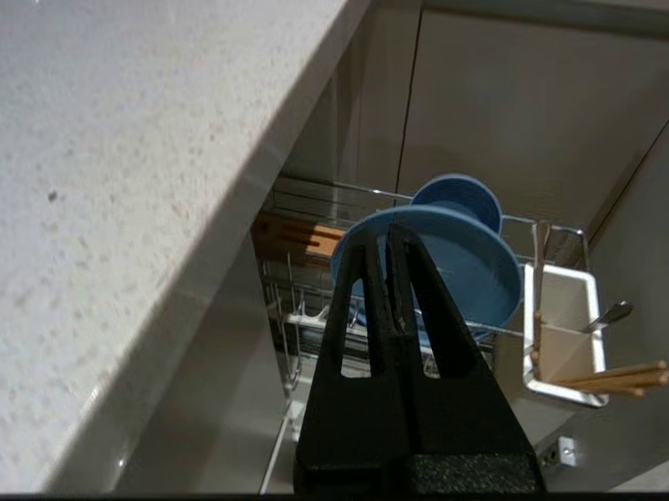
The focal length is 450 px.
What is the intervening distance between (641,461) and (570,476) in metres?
0.144

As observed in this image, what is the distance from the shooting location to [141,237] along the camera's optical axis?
189 mm

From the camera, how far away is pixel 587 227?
2.102 ft

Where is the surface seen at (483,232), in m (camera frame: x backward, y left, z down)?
(-0.423, -0.139, -0.017)

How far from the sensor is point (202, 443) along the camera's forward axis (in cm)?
31.0

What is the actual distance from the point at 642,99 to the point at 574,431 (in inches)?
15.75

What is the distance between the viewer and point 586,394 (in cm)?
41.6

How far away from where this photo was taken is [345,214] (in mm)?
672

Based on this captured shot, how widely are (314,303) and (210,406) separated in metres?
0.289

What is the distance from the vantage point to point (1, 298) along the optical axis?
0.173 metres

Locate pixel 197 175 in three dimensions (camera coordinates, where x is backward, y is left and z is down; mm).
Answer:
(-210, 63, -35)

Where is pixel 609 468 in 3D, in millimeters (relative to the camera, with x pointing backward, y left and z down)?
(-475, -296, 236)

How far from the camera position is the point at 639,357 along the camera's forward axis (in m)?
0.452

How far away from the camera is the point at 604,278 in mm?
566

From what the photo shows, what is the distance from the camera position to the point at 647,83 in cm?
48.5

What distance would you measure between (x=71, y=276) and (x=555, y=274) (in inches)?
19.13
